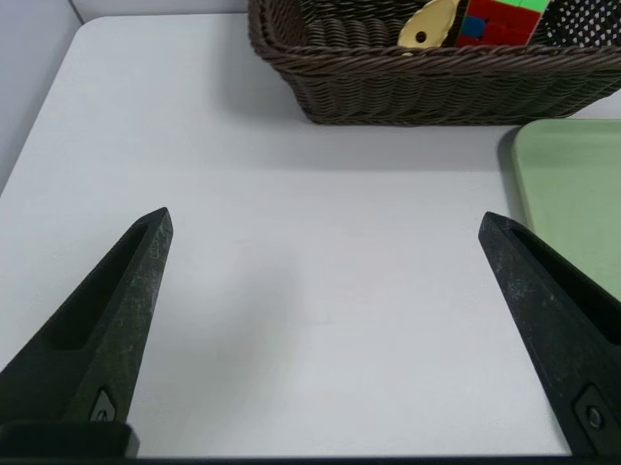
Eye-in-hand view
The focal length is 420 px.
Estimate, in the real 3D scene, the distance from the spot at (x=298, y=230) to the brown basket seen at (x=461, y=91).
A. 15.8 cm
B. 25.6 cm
A.
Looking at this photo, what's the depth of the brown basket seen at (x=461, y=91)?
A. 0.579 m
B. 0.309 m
B.
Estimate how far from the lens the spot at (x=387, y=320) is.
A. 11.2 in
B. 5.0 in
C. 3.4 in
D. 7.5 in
A.
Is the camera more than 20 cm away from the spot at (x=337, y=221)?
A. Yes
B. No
A.
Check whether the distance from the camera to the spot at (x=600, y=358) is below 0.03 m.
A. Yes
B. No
B.
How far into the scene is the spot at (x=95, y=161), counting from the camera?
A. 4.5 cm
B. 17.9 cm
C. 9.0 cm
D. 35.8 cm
D.
